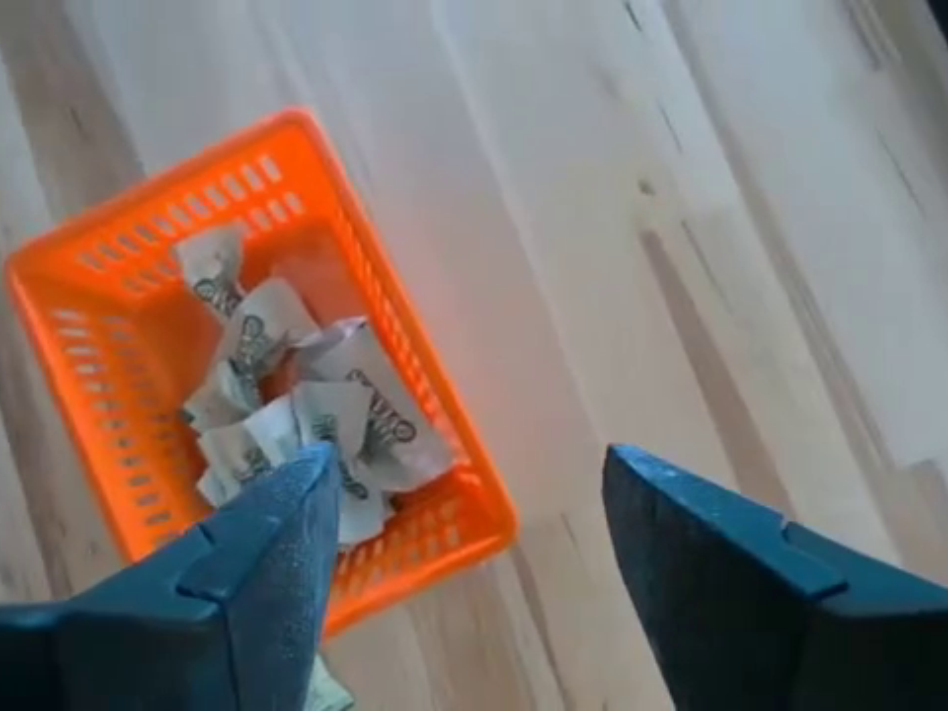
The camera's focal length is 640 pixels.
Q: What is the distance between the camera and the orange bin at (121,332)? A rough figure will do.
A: 0.25 m
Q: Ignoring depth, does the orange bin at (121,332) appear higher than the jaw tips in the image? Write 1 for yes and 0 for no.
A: 1
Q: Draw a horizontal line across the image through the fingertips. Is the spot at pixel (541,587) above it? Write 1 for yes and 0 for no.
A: 0
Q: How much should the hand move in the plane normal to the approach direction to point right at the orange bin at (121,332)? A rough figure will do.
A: left 0.13 m; down 0.02 m
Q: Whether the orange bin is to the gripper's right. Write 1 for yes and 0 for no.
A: 0
